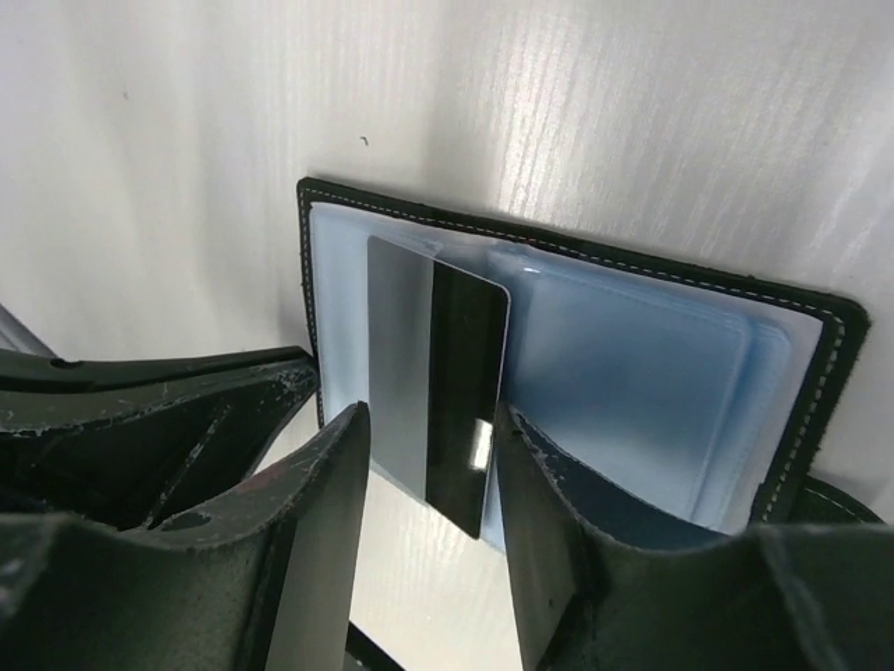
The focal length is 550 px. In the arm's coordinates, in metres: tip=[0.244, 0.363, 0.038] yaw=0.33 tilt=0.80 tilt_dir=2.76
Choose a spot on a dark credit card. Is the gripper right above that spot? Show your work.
Dark credit card: pixel (433, 364)
Spot straight below the gripper: (465, 394)
Gap right in the picture ~ -0.012 m
Gap up in the picture ~ 0.005 m
Picture right, in the arm's axes = (cos(yaw), sin(yaw)) = (cos(0.33), sin(0.33)) = (0.946, 0.324)
Picture up, in the arm's axes = (-sin(yaw), cos(yaw)) = (-0.324, 0.946)
Move = gap right * picture right + gap up * picture up = -0.012 * (0.946, 0.324) + 0.005 * (-0.324, 0.946) = (-0.013, 0.001) m
Goal = tip + move = (0.244, 0.363) + (-0.013, 0.001) = (0.231, 0.364) m
Length of the move = sqrt((-0.013)**2 + 0.001**2) = 0.013 m
Lined up (within 0.02 m)? 0.013 < 0.02, so yes
